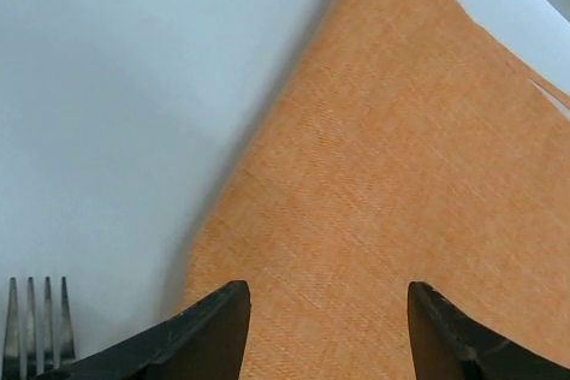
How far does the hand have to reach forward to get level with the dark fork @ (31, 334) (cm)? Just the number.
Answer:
1.2
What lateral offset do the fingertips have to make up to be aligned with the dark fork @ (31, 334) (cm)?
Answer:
left by 13.0
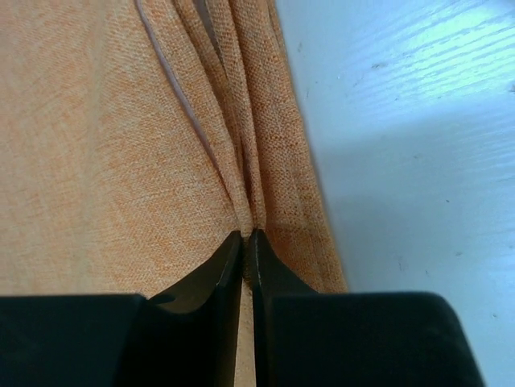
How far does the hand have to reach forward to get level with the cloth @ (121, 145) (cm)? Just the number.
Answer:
5.7
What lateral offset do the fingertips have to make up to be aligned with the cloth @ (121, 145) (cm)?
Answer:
left by 7.3
